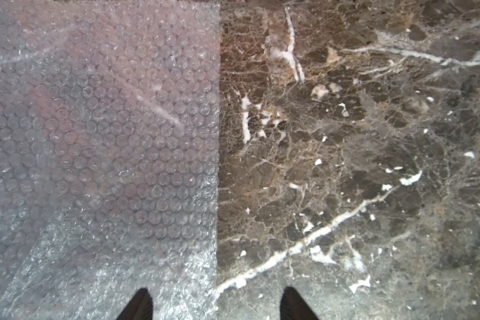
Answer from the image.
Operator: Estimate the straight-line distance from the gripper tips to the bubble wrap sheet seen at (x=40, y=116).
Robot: ~0.205 metres
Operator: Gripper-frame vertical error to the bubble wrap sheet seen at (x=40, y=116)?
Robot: 0.022 metres up
